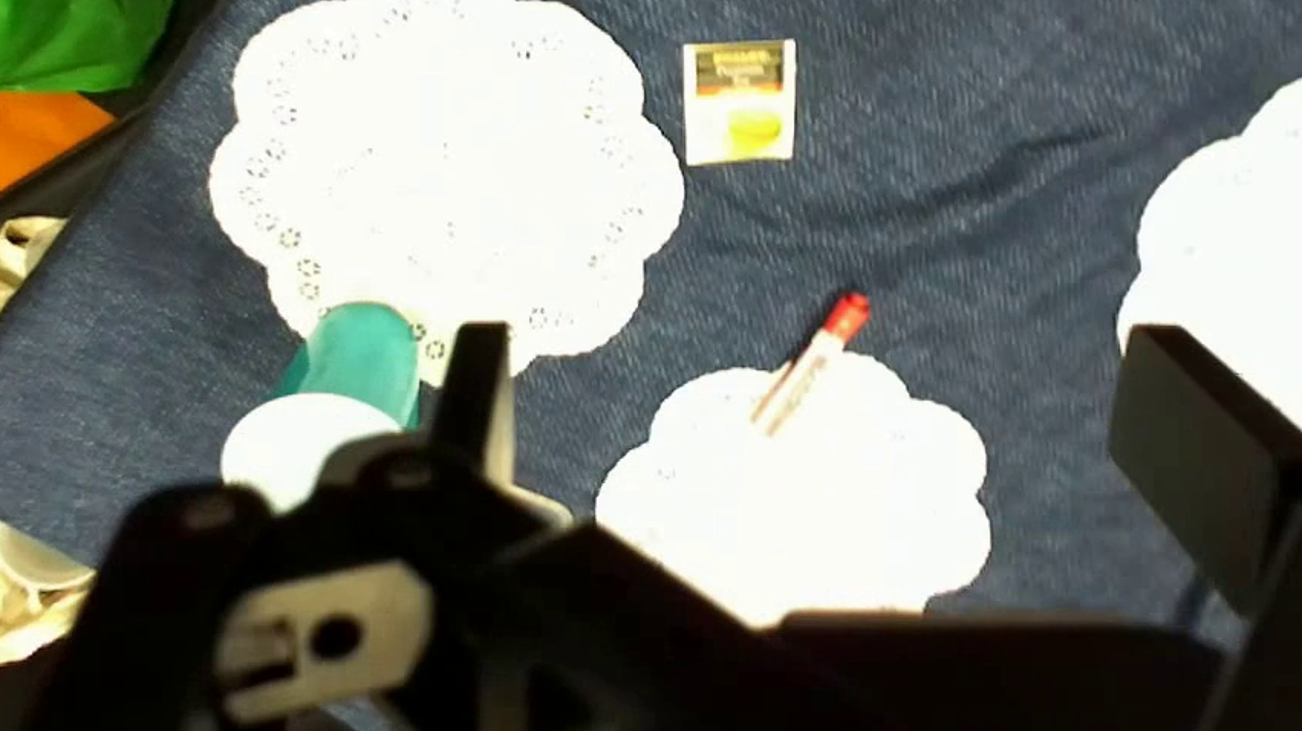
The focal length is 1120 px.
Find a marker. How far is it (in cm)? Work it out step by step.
Location: (811, 369)
Edges: (759, 430), (863, 294)
Apparent span = sqrt((863 - 759)^2 + (430 - 294)^2) = 171 px
True span ≈ 10.1 cm
Distance from the camera = focal length * true span / apparent span = 1120 * 10.1 / 171 = 66.2 cm
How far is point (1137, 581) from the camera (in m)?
0.739
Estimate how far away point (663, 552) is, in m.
0.711
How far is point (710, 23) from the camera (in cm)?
56.7
